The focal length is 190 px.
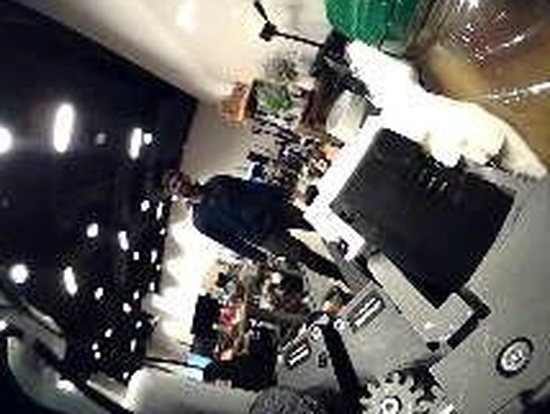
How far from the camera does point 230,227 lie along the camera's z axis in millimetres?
1359

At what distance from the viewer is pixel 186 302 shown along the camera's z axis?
613.4 centimetres

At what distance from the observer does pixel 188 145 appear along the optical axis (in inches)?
207.67

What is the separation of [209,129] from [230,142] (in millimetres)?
706

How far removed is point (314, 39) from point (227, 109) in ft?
5.305

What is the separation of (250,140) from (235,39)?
3995 mm

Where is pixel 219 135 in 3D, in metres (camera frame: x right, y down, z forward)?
(-1.530, -1.914, 5.117)

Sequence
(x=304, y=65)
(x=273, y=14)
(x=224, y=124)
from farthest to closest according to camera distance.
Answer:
(x=224, y=124), (x=304, y=65), (x=273, y=14)

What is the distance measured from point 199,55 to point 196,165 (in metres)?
4.086

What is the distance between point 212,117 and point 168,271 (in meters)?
4.917

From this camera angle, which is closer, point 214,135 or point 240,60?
point 240,60

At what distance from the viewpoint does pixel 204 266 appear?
226.96 inches

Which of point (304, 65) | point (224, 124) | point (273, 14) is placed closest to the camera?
point (273, 14)

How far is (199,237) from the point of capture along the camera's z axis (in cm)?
555.2

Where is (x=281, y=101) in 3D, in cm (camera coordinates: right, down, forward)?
(4.1, -71.9, 125.0)

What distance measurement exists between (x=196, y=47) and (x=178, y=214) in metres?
4.809

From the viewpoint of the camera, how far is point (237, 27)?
3.156ft

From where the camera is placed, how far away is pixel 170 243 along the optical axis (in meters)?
5.706

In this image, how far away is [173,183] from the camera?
120.6cm

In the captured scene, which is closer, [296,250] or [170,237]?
[296,250]

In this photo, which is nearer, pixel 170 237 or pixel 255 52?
pixel 255 52

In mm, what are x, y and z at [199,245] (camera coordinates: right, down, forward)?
(-2153, 1152, 5615)

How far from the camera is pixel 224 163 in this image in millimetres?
5340
